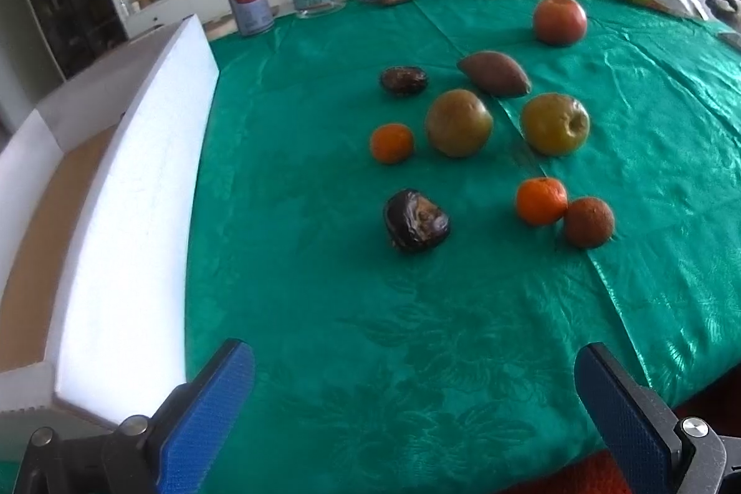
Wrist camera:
Suppose the image is cut in two down the middle and only the left piece is saved. Is the red apple in the saved piece? -> no
If a waterline drawn on the image rose steadily from its bottom edge, which of the dark wrinkled fruit at [415, 220] or the red apple would it reach first? -> the dark wrinkled fruit
Would it be a mistake to say the brownish round fruit at [588, 222] is bigger than the red apple? -> yes
To line the red apple up vertically with the small tangerine at [392, 142] in the picture, must the red apple slide to the right? -> no
Starting above the brownish round fruit at [588, 222], does the gripper need to move right in the image to reach the dark wrinkled fruit at [415, 220]? -> no
Scanning sideways across the image, starting from which edge, left or right, would the sweet potato turn up later? -> left
